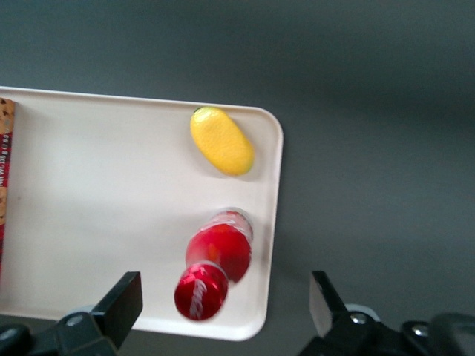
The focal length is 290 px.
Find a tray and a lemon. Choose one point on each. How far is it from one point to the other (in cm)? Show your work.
Tray: pixel (111, 222), depth ≈ 34.1 cm
Lemon: pixel (221, 141), depth ≈ 29.8 cm
Offset in the image plane ≈ 16.3 cm
Depth offset = 34.1 − 29.8 = 4.3 cm
Straight-line distance = √(offset in the image plane² + depth offset²) = √(16.3² + 4.3²) = 16.9 cm
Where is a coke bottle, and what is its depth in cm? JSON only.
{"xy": [213, 264], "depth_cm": 17.3}
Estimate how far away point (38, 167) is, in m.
0.342
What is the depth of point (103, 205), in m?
0.341
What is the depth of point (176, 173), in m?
0.339
